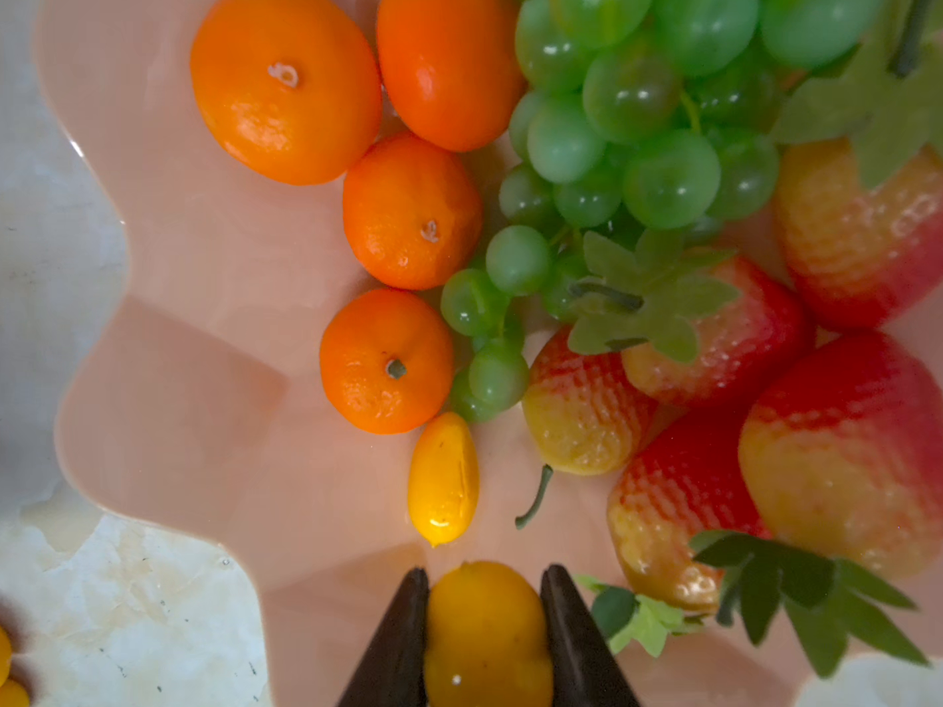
Prompt: how wide is the small yellow-orange oval fruit at (444,484), more than 5 centimeters? (yes/no)
Response: No.

Prompt: Tell me the distance between the camera and the fruit bowl at (205,440). Reply in plain English.
Response: 13.6 centimeters or so.

Prompt: For this image, determine the depth of the small yellow-orange oval fruit at (444,484). Reply in plain English.
Response: It's 14.1 centimeters away.

